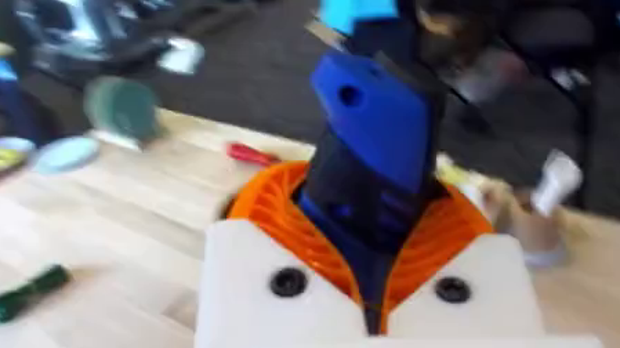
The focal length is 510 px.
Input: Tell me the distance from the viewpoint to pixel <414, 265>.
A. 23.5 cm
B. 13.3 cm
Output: B
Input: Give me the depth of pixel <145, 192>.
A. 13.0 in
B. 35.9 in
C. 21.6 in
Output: B
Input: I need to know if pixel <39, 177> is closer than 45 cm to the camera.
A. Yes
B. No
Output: B
